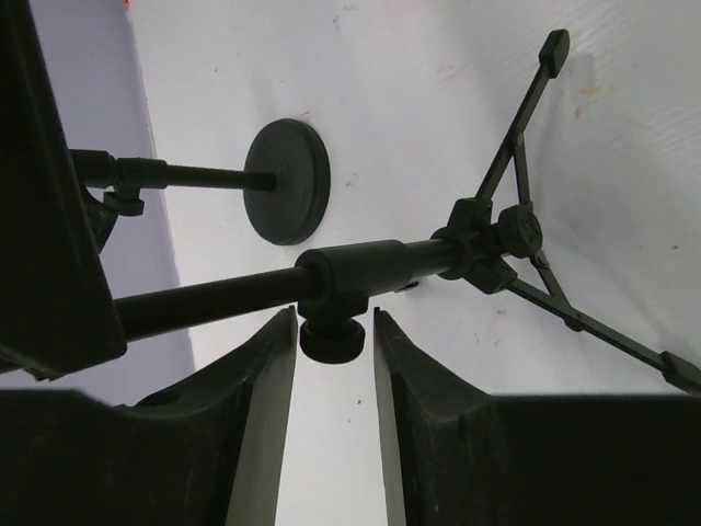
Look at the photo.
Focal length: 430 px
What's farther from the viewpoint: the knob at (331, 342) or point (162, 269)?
Point (162, 269)
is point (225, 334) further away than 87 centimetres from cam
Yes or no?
No
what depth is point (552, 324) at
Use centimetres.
24.2 centimetres
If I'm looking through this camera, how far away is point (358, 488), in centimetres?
36.2 centimetres
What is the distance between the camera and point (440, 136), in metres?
0.286 metres
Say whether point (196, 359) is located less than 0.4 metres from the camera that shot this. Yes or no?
No
